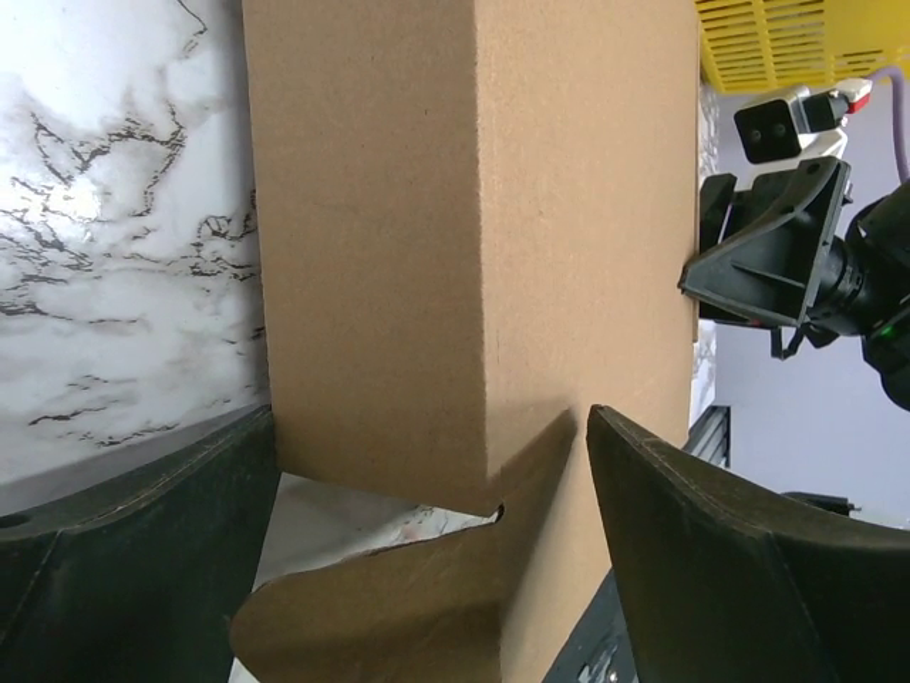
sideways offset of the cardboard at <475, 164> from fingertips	0.010 m right
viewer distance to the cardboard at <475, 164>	0.108 m
